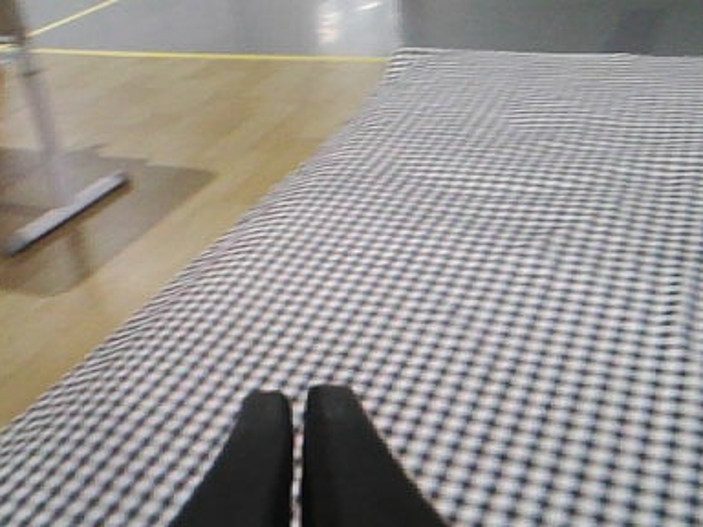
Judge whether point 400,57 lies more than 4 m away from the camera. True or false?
False.
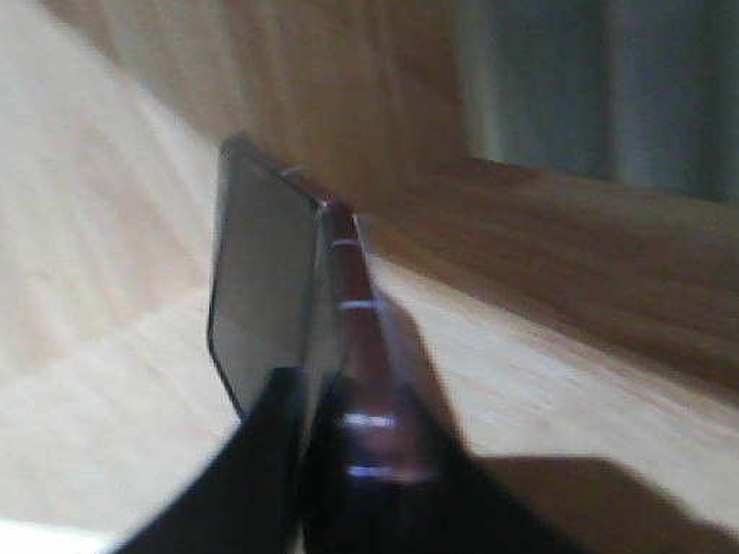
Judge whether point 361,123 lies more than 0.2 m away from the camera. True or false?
True.
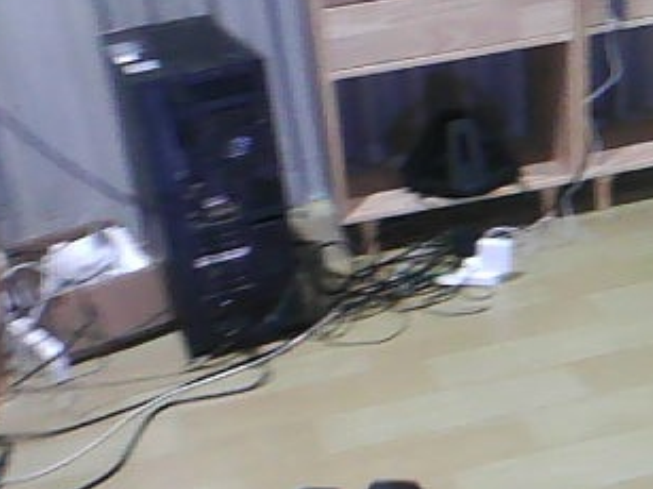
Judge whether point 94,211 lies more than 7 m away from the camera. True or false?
False.
